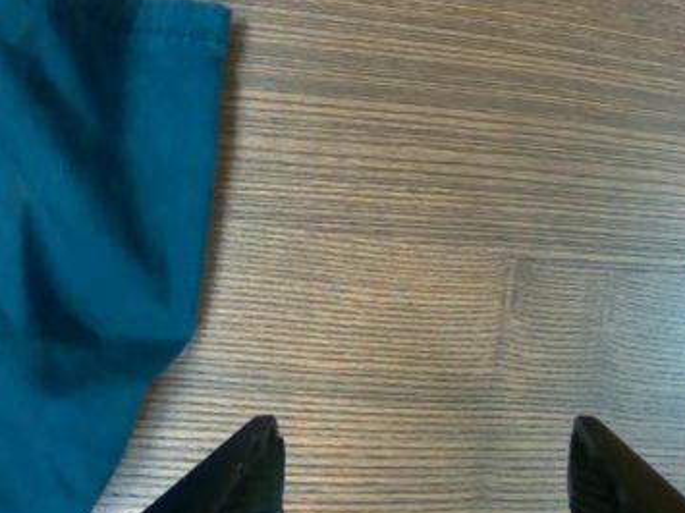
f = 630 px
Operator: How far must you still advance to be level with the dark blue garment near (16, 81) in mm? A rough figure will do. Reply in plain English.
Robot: 76 mm forward.
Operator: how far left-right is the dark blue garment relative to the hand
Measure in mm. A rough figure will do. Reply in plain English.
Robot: 98 mm to the left to line up with the dark blue garment.
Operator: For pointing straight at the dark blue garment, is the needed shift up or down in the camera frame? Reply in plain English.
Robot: Up, in its own frame.
